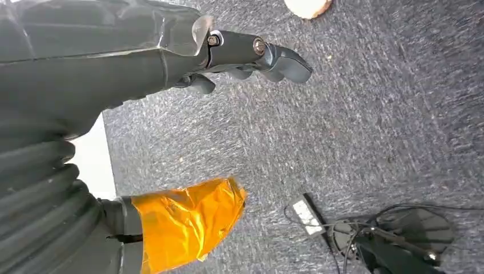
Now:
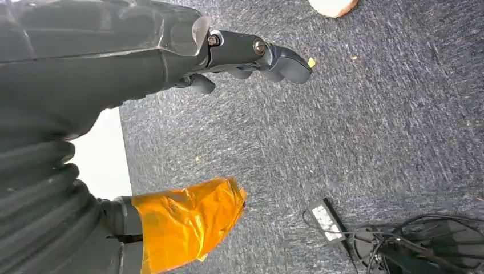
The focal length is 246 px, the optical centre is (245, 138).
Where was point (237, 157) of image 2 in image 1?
[221, 156]
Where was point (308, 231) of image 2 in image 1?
[290, 226]
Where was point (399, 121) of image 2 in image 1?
[371, 116]
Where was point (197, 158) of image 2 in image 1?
[181, 159]
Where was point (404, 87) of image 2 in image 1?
[376, 84]
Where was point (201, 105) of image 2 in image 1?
[184, 106]
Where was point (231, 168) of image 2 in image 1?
[215, 168]
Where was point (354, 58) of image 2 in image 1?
[329, 57]
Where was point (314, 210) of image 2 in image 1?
[295, 206]
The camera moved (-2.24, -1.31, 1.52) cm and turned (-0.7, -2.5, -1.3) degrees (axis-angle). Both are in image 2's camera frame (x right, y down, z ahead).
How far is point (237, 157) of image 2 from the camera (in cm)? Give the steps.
In image 1: (221, 156)
Lens distortion: small
Without the rotation = (221, 156) rotated by (0.7, 2.5, 1.3) degrees = (231, 153)
Disparity in x = 231 - 237 = -6 px, too small to triangulate
Estimated depth ≈ 85.2 cm
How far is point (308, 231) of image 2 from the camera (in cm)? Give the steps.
In image 1: (290, 226)
Lens distortion: small
Without the rotation = (290, 226) rotated by (0.7, 2.5, 1.3) degrees = (299, 225)
Disparity in x = 299 - 308 = -9 px, too small to triangulate
Estimated depth ≈ 69.1 cm
